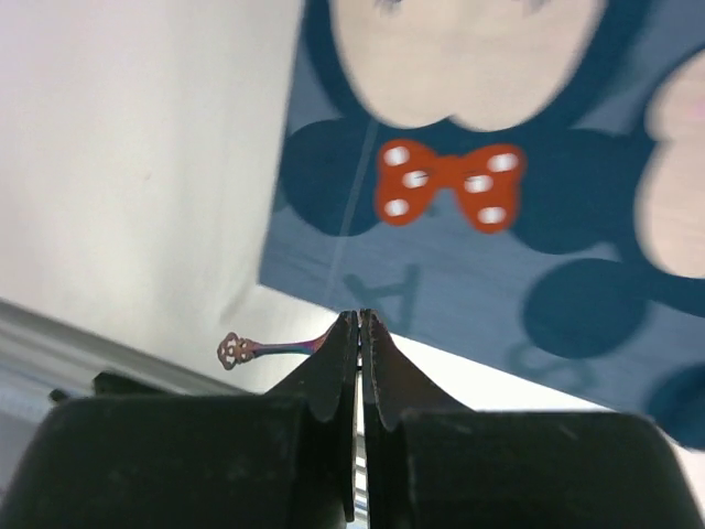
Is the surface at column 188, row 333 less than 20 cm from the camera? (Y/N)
N
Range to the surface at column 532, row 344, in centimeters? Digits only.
27.6
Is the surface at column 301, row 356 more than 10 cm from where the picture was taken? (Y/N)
Y
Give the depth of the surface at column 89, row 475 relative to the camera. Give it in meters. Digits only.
0.031
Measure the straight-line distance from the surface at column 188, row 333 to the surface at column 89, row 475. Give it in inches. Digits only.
13.1
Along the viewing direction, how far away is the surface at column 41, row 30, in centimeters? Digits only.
25.2
